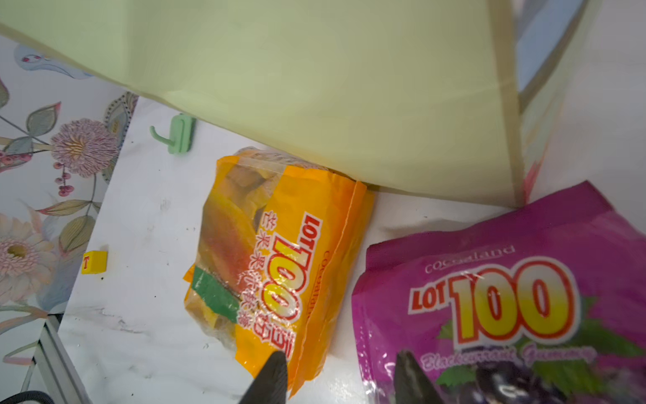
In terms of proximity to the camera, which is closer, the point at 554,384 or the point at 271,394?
the point at 271,394

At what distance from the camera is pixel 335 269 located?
0.580 feet

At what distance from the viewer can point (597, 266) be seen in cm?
10.5

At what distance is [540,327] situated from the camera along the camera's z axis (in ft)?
0.354

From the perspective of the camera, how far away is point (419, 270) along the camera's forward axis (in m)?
0.144

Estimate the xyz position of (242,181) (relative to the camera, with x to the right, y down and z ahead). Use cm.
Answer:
(-5.7, -1.4, 20.5)

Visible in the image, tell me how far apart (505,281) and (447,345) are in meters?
0.037

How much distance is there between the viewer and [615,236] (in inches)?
4.30

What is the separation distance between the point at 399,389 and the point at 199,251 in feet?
0.517

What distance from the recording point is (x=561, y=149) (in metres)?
0.161

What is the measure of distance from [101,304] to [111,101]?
0.317 m

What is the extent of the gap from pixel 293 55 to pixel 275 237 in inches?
4.63

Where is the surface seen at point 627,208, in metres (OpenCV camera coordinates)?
(0.163, 0.003, 0.141)

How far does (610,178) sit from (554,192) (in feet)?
0.111

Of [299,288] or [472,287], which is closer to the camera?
[472,287]

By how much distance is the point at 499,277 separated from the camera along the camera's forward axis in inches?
4.72

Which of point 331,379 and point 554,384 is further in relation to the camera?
point 331,379

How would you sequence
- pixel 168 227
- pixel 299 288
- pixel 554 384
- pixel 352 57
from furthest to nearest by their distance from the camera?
pixel 168 227, pixel 299 288, pixel 554 384, pixel 352 57

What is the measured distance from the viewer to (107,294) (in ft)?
1.369

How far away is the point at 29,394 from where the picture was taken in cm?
36.6

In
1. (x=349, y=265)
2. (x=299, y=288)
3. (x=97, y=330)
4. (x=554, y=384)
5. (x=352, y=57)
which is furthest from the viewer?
(x=97, y=330)

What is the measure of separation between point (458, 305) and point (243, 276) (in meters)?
0.123

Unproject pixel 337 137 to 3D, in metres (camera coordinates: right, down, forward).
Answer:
(0.006, -0.023, 0.108)
